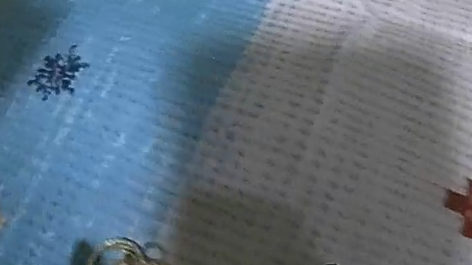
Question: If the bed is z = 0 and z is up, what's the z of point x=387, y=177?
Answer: 0 mm

